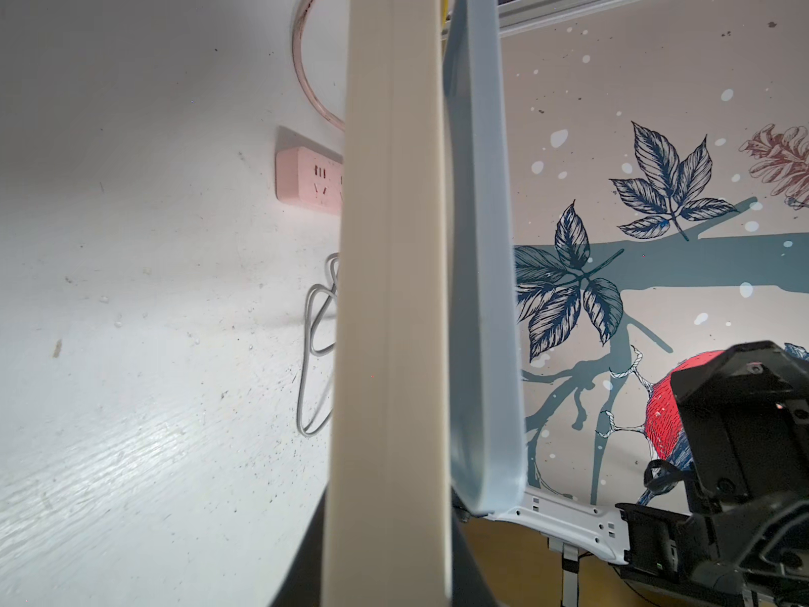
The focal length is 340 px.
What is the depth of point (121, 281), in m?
0.191
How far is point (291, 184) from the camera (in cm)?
28.9
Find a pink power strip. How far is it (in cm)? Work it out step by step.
Location: (308, 173)
Endpoints: (303, 207), (315, 152)
Size in the image = √((315 - 303)² + (207 - 152)²) = 56 px
Actual size ≈ 4.7 cm
Distance = focal length × actual size / size in the image = 340 × 4.7 / 56 = 28.5 cm
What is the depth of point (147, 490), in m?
0.209
